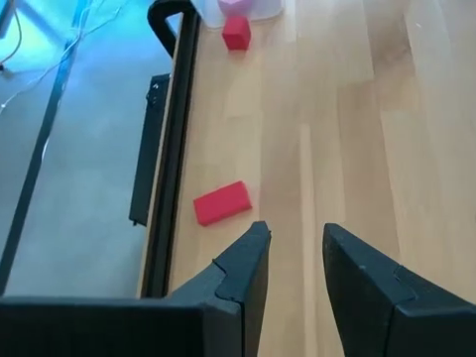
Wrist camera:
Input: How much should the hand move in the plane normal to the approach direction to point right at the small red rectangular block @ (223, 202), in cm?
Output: 6 to the left; 9 down
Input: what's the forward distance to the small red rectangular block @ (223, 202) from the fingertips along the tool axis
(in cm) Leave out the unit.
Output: 23
